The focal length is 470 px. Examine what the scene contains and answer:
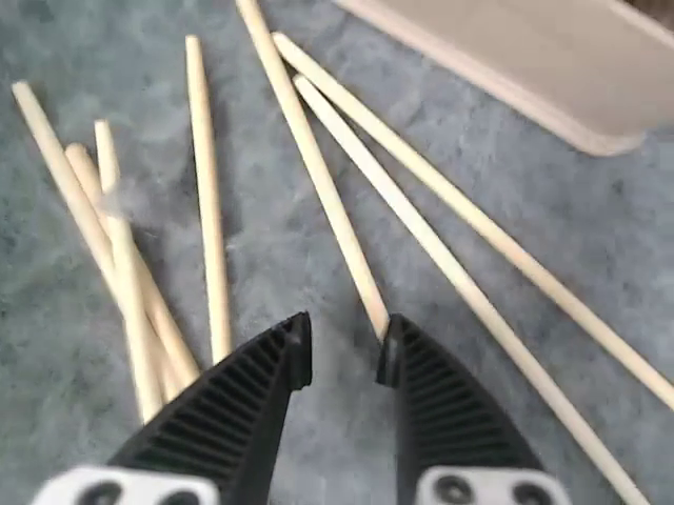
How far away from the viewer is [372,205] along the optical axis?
6.08 inches

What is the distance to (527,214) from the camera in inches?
6.24

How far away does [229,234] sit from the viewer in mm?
149

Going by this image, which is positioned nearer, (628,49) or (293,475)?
(628,49)

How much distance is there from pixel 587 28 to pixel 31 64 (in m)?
0.156

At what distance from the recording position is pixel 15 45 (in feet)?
0.473

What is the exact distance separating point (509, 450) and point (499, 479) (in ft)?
0.037

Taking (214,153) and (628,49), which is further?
(214,153)

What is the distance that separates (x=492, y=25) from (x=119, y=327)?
139 mm

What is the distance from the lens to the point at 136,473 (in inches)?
2.89

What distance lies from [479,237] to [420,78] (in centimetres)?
5.6

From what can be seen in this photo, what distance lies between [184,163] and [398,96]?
2.81 inches

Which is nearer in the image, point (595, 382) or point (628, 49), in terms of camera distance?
point (628, 49)

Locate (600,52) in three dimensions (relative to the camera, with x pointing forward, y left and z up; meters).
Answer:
(0.117, -0.062, 0.049)

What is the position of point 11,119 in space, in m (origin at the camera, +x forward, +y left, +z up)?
(0.143, 0.102, 0.040)

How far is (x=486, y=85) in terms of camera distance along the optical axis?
155mm

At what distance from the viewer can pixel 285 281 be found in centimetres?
15.1

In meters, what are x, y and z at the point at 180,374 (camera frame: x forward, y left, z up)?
(0.144, 0.050, -0.037)

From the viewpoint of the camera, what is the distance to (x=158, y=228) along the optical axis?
0.483ft

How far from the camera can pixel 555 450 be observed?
0.159 metres
